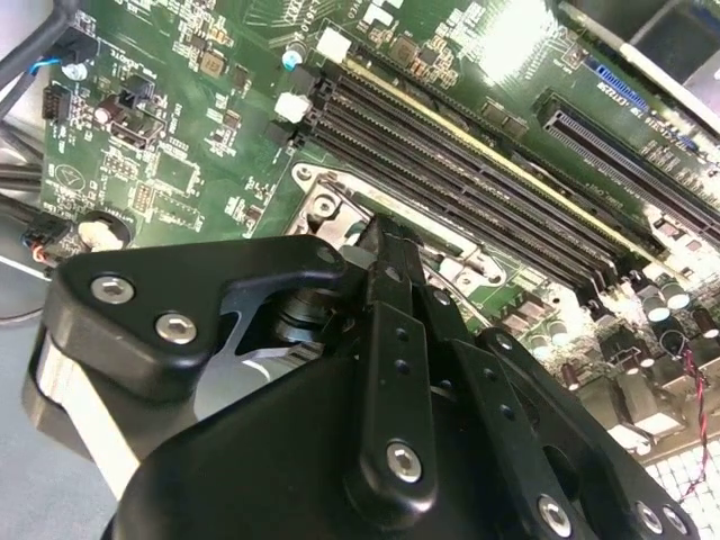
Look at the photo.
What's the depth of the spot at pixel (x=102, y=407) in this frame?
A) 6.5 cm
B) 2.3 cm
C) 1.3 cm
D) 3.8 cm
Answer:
A)
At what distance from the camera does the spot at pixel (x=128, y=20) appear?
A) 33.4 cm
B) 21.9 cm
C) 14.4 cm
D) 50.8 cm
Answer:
C)
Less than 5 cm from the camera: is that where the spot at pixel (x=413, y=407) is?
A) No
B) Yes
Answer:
A)
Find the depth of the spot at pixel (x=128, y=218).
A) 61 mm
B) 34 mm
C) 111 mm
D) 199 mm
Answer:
D)
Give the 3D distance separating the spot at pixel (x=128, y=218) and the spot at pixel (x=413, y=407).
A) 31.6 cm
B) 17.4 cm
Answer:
B)
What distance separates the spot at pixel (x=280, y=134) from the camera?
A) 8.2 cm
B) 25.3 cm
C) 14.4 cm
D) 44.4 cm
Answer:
C)
